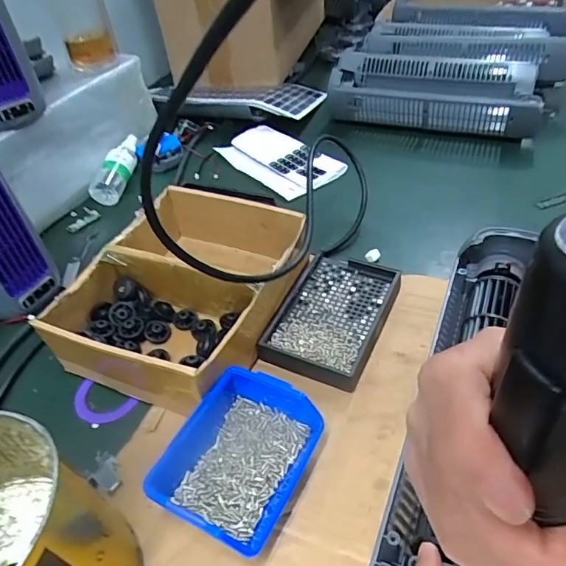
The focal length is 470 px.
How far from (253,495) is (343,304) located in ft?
0.627

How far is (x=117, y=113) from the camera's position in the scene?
691mm

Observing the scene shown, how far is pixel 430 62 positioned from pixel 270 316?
542 millimetres

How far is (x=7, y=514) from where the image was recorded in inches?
11.71

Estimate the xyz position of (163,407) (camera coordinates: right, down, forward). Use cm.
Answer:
(-9.9, 10.4, 39.4)

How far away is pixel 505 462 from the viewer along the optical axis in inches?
4.67

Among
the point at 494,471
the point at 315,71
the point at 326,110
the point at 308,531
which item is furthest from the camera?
the point at 315,71

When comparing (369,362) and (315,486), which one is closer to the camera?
(315,486)

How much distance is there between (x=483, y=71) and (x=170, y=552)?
788 millimetres

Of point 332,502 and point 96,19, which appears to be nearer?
point 332,502

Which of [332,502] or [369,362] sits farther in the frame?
[369,362]

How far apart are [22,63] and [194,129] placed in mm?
274

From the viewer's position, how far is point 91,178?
65.3 centimetres

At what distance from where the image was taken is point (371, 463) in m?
0.347

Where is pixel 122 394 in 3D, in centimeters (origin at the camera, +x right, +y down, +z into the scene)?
(-14.0, 9.8, 41.3)

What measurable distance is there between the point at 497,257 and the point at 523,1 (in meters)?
1.148

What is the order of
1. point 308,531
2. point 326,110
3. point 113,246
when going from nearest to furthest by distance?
point 308,531, point 113,246, point 326,110

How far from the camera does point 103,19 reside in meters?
0.667

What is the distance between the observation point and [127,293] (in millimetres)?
467

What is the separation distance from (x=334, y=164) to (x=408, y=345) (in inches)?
12.79

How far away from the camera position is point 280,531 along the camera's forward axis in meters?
0.318

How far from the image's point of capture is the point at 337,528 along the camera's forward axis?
1.042 feet

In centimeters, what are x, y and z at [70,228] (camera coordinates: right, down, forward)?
(-27.4, -7.0, 60.8)
